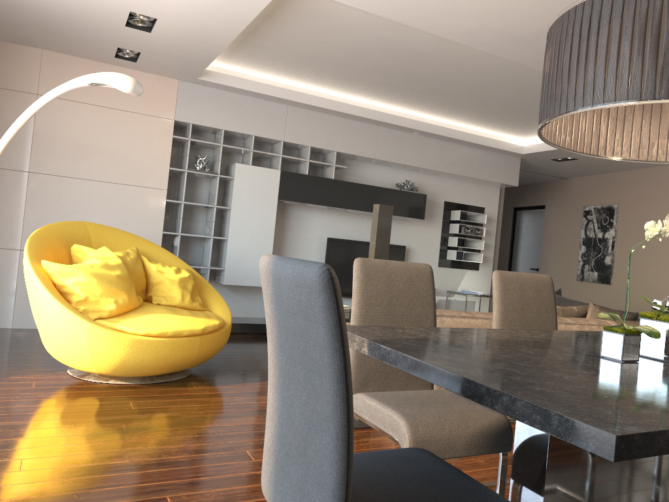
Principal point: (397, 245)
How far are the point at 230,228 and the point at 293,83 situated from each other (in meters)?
1.67

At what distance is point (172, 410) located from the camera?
3.20 metres

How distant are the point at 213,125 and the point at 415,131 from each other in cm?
239

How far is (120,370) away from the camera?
11.4ft

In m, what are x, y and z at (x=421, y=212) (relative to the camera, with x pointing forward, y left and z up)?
(7.22, -0.30, 0.42)

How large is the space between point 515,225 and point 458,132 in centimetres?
406

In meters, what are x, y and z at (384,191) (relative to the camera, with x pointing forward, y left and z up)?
(6.94, 0.16, 0.65)

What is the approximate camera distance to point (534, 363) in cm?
140

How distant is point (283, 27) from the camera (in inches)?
179

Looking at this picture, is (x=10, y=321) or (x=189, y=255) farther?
(x=189, y=255)

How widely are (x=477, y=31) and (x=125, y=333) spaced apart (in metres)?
2.91

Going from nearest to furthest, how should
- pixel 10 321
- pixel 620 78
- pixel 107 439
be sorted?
pixel 620 78, pixel 107 439, pixel 10 321

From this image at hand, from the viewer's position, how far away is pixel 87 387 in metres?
3.50

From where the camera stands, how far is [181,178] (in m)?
5.92

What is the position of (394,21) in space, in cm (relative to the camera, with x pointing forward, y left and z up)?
(422, 2, 164)

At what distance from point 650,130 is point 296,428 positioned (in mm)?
1278

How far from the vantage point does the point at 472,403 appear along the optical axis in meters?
2.04

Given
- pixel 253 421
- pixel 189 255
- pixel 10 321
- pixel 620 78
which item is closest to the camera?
pixel 620 78

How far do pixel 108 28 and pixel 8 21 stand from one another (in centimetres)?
83

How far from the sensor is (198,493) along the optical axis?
2208 mm

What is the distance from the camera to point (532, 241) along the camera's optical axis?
10.3 metres

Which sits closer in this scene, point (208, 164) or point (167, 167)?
point (167, 167)

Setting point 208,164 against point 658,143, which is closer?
point 658,143
